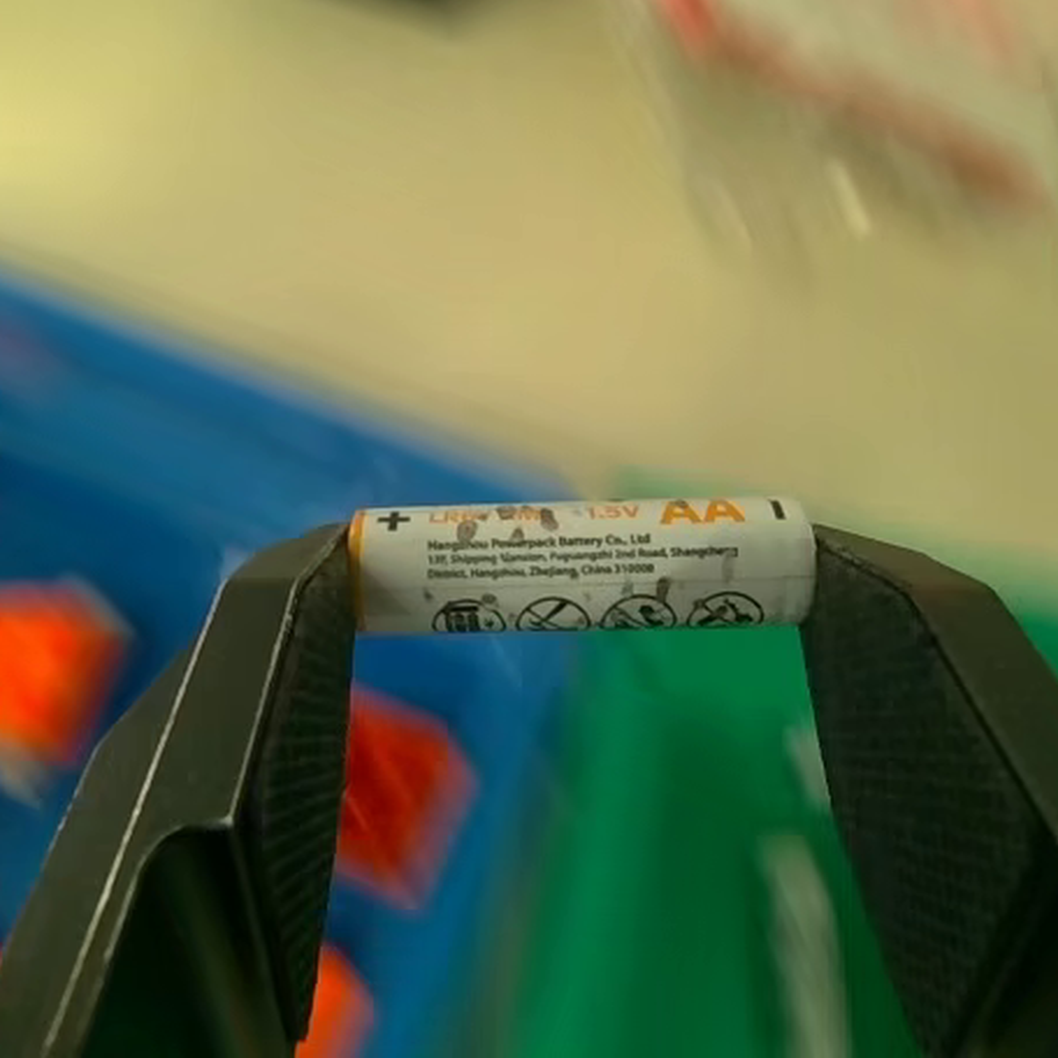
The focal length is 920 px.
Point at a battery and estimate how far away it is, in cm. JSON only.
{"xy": [581, 564], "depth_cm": 9.4}
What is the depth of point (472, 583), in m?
0.10
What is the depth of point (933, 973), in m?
0.07
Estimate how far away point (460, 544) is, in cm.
9.5
